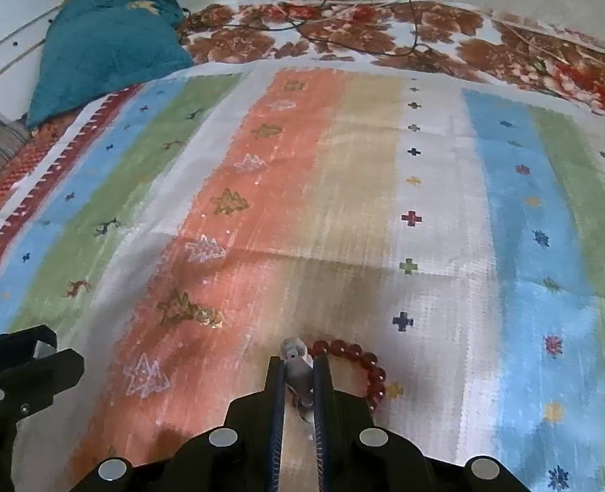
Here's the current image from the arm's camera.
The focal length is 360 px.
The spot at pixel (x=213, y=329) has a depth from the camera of 281 millimeters.
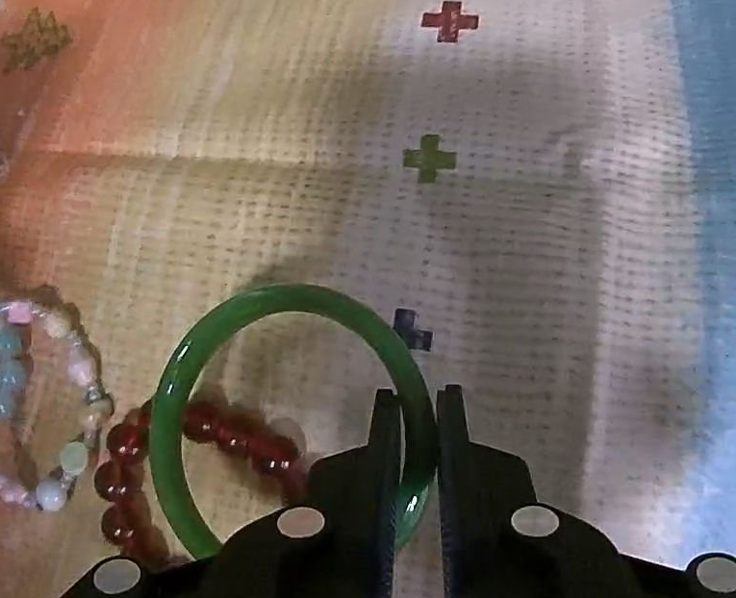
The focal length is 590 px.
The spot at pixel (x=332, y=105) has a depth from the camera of 188 millimeters.
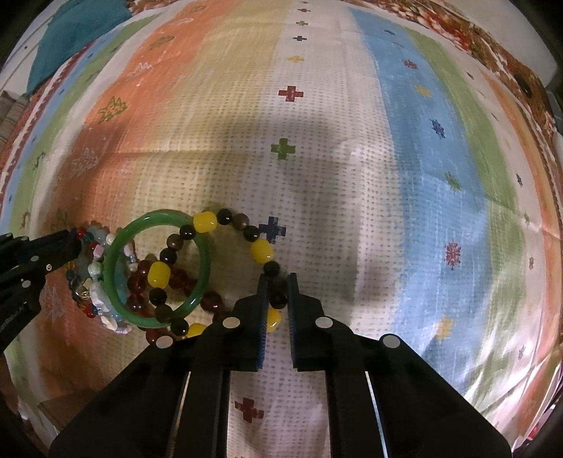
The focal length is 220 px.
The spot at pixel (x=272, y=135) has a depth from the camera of 141 millimeters.
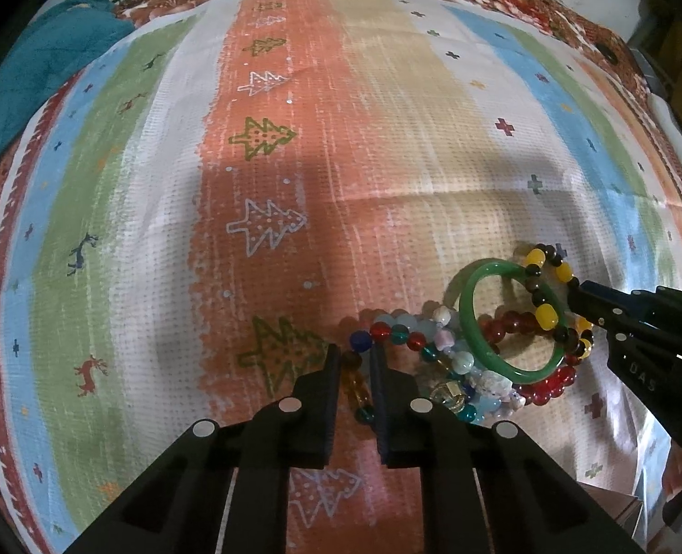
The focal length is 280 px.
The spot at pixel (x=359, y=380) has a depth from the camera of 120 millimeters.
